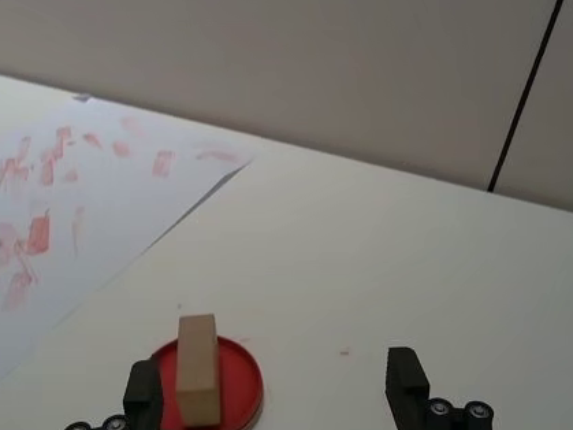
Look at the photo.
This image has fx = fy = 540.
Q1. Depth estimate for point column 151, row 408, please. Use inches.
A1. Looks like 6.2 inches.

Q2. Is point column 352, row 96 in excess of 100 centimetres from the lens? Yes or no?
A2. no

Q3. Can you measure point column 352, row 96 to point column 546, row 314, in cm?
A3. Roughly 23.0 centimetres in a straight line.

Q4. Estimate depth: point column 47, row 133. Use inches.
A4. The camera is 19.4 inches from point column 47, row 133.

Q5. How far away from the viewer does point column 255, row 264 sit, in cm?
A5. Its depth is about 38.3 centimetres.

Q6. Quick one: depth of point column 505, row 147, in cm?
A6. 45.2 centimetres from the camera.

